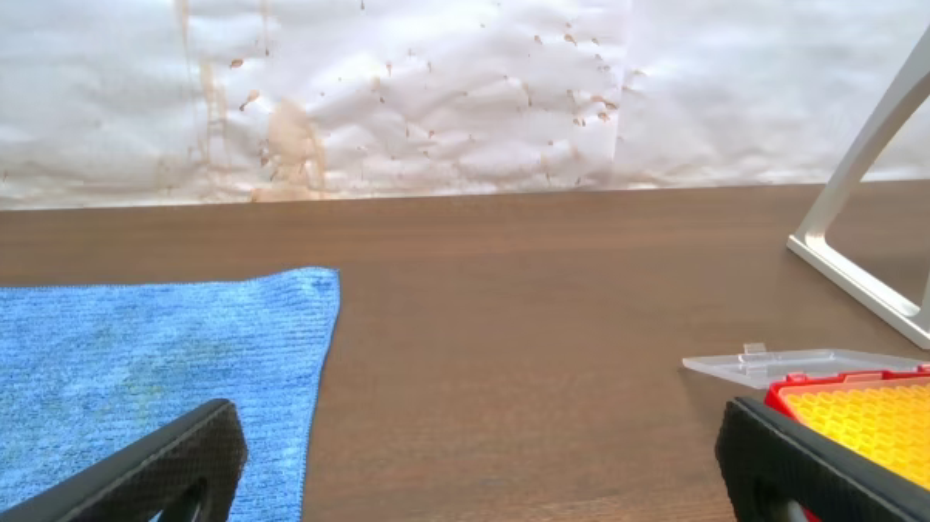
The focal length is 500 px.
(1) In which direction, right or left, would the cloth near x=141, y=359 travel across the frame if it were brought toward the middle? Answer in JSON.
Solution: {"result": "right"}
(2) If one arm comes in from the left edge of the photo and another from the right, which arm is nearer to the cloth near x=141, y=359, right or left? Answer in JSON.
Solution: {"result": "left"}
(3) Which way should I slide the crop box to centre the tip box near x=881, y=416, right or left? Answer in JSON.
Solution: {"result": "right"}
